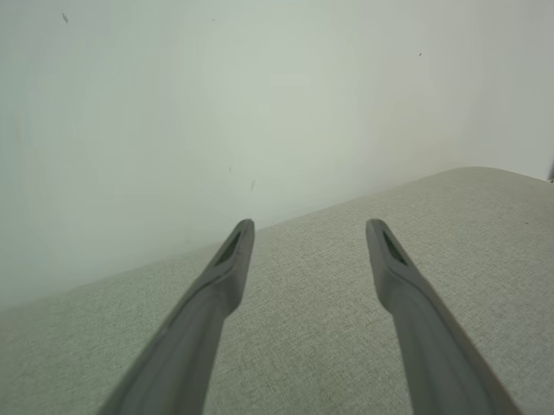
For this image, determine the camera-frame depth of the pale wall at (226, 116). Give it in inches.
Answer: 16.2 inches
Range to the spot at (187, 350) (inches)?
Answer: 2.5 inches
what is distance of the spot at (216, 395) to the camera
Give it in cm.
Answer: 15.5 centimeters
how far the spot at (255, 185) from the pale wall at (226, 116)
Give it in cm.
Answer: 11.8 centimeters
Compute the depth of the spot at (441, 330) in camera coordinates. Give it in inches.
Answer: 2.4 inches
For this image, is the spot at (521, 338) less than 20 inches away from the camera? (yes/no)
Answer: yes
